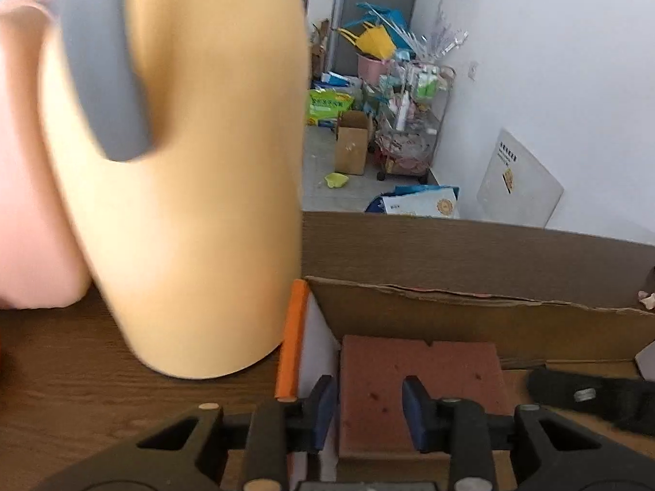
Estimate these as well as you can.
<question>Would you mind estimating how wide the cardboard box at column 354, row 125 is?</question>
<answer>Approx. 164 mm</answer>
<question>Report the depth value at the reddish-brown sponge.</question>
<answer>Approx. 208 mm</answer>
<question>What is the distance between the reddish-brown sponge at column 375, row 367 and the tall yellow jug at column 172, row 79, measured point to point?</question>
<answer>Approx. 177 mm</answer>
<question>How far does the camera sit from the cardboard box at column 354, row 125?</question>
<answer>Approx. 1851 mm</answer>
